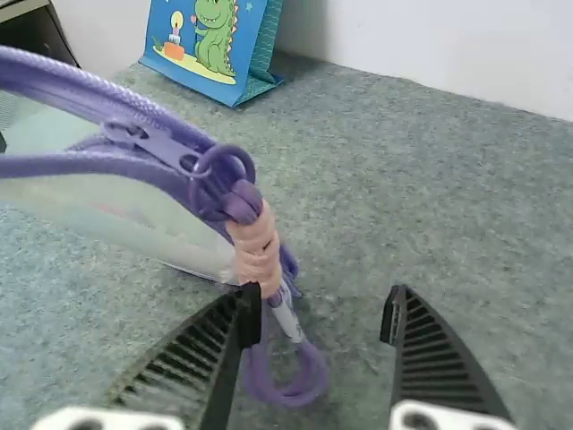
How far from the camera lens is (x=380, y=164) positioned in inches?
14.68

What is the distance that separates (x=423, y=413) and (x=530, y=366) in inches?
7.92

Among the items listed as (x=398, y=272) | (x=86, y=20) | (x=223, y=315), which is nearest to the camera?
(x=223, y=315)

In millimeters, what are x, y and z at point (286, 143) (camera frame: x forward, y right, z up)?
(413, -9, 73)

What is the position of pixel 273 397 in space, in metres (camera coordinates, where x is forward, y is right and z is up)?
(0.239, -0.013, -0.107)

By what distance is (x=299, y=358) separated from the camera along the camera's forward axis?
25.4 centimetres

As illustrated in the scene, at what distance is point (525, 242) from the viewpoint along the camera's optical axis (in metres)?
0.293

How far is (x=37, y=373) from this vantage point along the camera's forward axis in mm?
268

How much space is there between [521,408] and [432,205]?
15.9 centimetres

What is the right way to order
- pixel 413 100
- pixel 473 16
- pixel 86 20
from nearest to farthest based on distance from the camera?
pixel 473 16 → pixel 413 100 → pixel 86 20

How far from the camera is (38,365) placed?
272mm

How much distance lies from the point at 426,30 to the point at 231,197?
379mm

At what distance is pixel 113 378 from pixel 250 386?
0.090 m

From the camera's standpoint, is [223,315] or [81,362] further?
[81,362]

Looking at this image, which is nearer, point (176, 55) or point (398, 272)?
point (398, 272)

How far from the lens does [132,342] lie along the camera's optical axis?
27.6 centimetres

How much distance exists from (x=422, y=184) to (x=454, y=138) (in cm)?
7.5

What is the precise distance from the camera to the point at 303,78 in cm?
50.6

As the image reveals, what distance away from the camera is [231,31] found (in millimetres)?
457

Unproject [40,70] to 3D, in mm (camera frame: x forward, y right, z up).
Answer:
(126, -79, 45)

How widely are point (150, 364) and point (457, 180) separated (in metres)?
0.314

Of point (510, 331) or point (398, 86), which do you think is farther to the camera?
point (398, 86)

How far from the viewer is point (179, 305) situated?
0.292 meters
